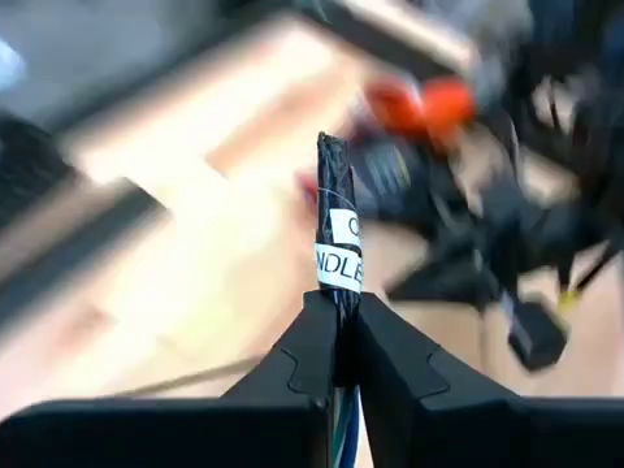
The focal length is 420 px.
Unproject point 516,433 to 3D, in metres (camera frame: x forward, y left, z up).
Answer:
(0.036, -0.018, -0.017)

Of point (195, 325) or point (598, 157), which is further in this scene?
point (195, 325)

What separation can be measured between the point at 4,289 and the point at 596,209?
0.51 m

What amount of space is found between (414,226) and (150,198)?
30.0 centimetres

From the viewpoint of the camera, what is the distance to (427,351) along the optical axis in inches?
2.84

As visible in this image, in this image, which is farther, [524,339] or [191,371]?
[191,371]

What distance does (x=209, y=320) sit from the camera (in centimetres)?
40.4

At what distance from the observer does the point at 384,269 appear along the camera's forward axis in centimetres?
47.2

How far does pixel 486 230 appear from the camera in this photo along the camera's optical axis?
0.36 m

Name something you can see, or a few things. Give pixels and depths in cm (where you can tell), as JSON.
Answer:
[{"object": "cables", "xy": [336, 213]}, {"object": "white label", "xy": [339, 271], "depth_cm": 10.1}]

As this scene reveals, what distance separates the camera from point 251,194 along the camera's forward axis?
49.7 centimetres

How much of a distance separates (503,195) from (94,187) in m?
0.41

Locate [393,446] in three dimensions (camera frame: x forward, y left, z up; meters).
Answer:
(0.069, -0.013, -0.035)

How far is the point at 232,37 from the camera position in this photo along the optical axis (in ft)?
2.14

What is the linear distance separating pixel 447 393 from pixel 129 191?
46.7 centimetres

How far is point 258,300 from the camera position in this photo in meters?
0.42

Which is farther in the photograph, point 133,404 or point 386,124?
point 386,124

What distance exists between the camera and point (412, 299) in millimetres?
379
